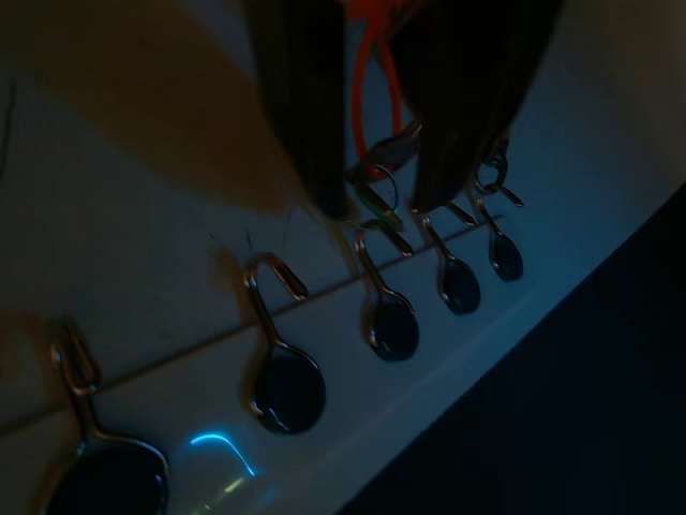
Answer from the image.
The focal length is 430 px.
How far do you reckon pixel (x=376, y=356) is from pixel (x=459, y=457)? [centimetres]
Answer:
~5.4 centimetres
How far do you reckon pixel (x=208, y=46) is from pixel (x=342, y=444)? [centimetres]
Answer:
~11.5 centimetres
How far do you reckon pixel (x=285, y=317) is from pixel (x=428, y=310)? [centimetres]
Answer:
~5.9 centimetres
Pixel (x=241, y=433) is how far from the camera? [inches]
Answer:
~3.9 inches
